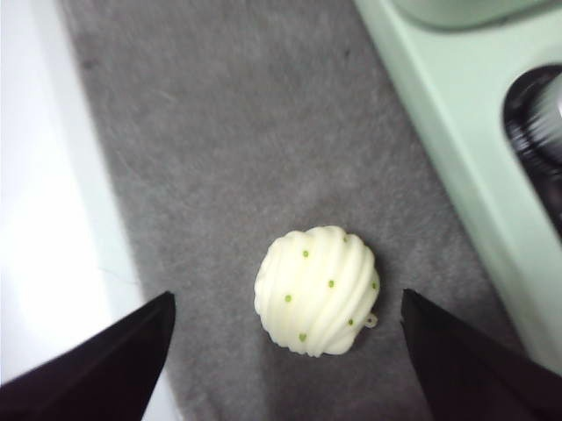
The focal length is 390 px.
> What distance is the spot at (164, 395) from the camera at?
around 182 millimetres
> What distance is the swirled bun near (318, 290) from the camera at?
around 159 millimetres
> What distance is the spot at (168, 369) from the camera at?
around 185 millimetres
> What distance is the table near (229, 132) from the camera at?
around 210 millimetres
